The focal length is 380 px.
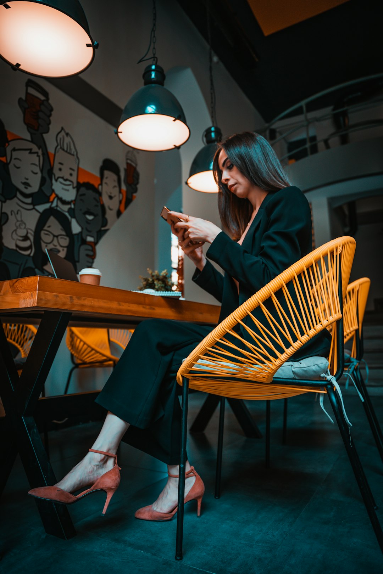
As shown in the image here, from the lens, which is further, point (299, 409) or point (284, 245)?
point (299, 409)

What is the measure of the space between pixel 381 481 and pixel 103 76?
4.00 meters

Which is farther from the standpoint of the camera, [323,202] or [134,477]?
[323,202]

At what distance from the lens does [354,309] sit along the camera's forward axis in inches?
57.2

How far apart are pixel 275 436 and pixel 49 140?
3021 mm

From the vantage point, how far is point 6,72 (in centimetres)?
303

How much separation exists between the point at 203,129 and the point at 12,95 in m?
2.69

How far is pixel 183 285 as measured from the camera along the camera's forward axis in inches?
201

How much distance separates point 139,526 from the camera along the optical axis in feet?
3.47

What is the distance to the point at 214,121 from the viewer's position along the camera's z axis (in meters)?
4.63

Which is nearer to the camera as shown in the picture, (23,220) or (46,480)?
(46,480)

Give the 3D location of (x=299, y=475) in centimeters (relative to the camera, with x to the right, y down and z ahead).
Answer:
(42, 73, 146)

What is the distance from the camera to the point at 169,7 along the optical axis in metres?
4.50

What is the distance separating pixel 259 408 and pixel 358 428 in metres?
1.01

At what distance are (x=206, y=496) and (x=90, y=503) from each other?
0.39 meters

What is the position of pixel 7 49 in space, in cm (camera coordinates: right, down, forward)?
(-83, -108, 172)

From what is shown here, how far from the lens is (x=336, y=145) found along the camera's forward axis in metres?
8.75

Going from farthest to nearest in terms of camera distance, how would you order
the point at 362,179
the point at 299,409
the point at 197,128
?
1. the point at 362,179
2. the point at 197,128
3. the point at 299,409

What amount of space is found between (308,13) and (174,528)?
5.99 meters

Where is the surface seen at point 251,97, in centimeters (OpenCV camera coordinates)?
(106, -335, 669)

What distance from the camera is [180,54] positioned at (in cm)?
459

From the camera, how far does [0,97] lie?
2.96m

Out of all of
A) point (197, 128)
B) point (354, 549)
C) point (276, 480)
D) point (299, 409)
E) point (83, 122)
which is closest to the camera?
point (354, 549)
